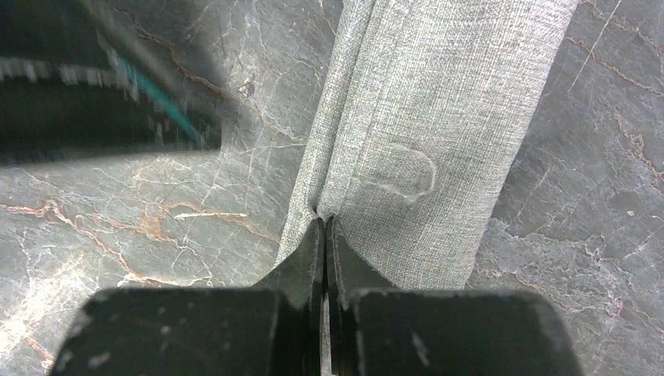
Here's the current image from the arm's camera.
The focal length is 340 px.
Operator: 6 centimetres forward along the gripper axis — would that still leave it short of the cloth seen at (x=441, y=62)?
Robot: No
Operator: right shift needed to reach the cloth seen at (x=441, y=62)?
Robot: Yes
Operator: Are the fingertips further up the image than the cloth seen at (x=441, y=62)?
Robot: No
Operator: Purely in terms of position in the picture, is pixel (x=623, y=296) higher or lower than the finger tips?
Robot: Lower
